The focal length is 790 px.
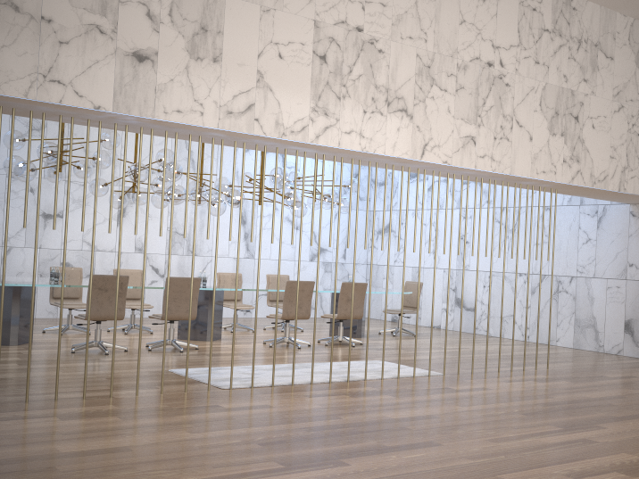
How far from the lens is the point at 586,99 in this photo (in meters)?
10.5

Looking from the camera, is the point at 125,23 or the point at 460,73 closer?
the point at 125,23

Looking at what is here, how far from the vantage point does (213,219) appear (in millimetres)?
16307

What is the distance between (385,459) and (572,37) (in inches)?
281

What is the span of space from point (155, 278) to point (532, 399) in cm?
932

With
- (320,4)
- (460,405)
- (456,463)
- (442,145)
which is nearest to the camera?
(456,463)

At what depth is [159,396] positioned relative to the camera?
24.1 ft

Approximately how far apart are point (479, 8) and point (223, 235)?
849 cm

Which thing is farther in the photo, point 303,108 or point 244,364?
point 244,364

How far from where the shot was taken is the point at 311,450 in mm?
5537

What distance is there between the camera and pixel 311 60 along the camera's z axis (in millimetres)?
8025

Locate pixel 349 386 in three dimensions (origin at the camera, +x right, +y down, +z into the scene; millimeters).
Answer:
(318, 1559, 8358)

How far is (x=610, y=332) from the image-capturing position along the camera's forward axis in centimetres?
1292

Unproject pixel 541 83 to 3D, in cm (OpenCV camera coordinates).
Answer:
(284, -200, 1000)

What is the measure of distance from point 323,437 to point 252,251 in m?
11.0

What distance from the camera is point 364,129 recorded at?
8.42 metres

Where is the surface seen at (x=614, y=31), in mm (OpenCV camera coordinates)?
(4110, -2900, 10852)

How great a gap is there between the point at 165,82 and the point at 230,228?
1546 millimetres

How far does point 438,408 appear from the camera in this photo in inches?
287

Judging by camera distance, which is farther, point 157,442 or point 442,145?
point 442,145

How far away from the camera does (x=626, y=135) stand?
1103cm

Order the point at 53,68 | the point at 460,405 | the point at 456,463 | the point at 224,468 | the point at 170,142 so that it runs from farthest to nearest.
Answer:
the point at 170,142 > the point at 460,405 > the point at 53,68 > the point at 456,463 > the point at 224,468

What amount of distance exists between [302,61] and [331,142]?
2.80 ft
